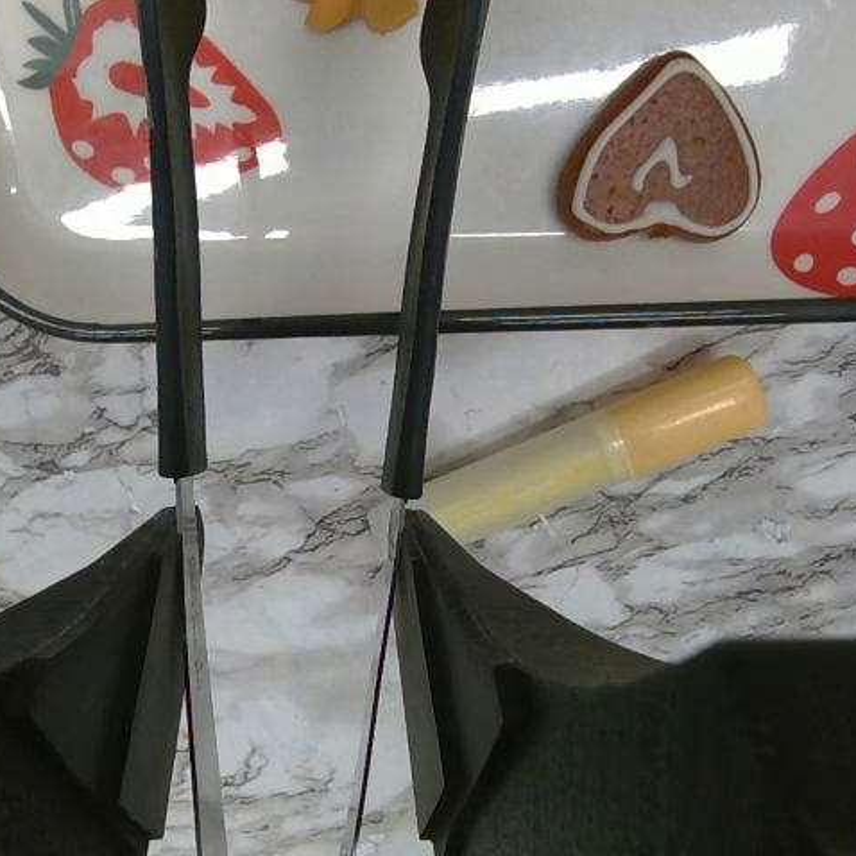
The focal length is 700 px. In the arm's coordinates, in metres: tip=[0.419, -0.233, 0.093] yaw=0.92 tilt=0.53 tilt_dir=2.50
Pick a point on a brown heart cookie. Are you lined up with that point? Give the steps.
Brown heart cookie: at (667, 154)
Spot straight below the gripper: (306, 418)
Offset right in the image ≈ 0.093 m
Offset up in the image ≈ 0.074 m
Image right, in the arm's axes = (cos(yaw), sin(yaw)) = (cos(0.92), sin(0.92)) = (0.606, 0.796)
Image up, in the arm's axes = (-sin(yaw), cos(yaw)) = (-0.796, 0.606)
Move = offset right · image right + offset up · image up = 0.093 · (0.606, 0.796) + 0.074 · (-0.796, 0.606) = (-0.003, 0.119) m
Goal = tip + move = (0.419, -0.233) + (-0.003, 0.119) = (0.416, -0.114) m
Distance to move = √((-0.003)² + 0.119²) = 0.119 m
Lined up (within 0.02 m)? 0.119 ≥ 0.02, so no
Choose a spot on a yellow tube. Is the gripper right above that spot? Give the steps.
Yellow tube: at (607, 445)
Spot straight below the gripper: (306, 418)
Offset right in the image ≈ 0.087 m
Offset up in the image ≈ -0.003 m
Image right, in the arm's axes = (cos(yaw), sin(yaw)) = (cos(0.92), sin(0.92)) = (0.606, 0.796)
Image up, in the arm's axes = (-sin(yaw), cos(yaw)) = (-0.796, 0.606)
Move = offset right · image right + offset up · image up = 0.087 · (0.606, 0.796) + (-0.003) · (-0.796, 0.606) = (0.055, 0.067) m
Goal = tip + move = (0.419, -0.233) + (0.055, 0.067) = (0.474, -0.166) m
Distance to move = √(0.055² + 0.067²) = 0.087 m
Lined up (within 0.02 m)? 0.087 ≥ 0.02, so no
